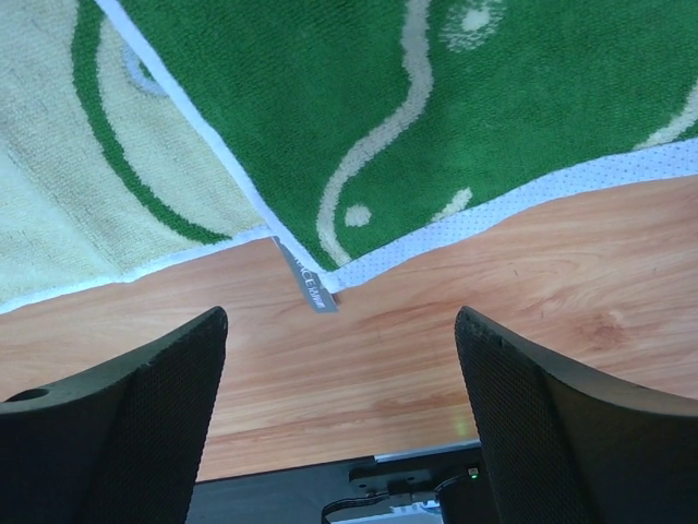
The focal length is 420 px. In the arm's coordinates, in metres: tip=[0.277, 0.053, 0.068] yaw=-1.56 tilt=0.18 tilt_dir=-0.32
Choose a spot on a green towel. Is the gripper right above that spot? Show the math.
Green towel: at (374, 120)
Where the gripper would land: (335, 238)
Error right in the image ≈ 0.015 m
Error up in the image ≈ 0.053 m
Image right, in the arm's axes = (cos(yaw), sin(yaw)) = (cos(-1.56), sin(-1.56)) = (0.011, -1.000)
Image up, in the arm's axes = (-sin(yaw), cos(yaw)) = (1.000, 0.011)
Move = error right · image right + error up · image up = 0.015 · (0.011, -1.000) + 0.053 · (1.000, 0.011) = (0.053, -0.014) m
Goal = tip + move = (0.277, 0.053) + (0.053, -0.014) = (0.330, 0.039) m
Distance to move = √(0.053² + (-0.014)²) = 0.055 m
Lined up (within 0.02 m)? 0.055 ≥ 0.02, so no
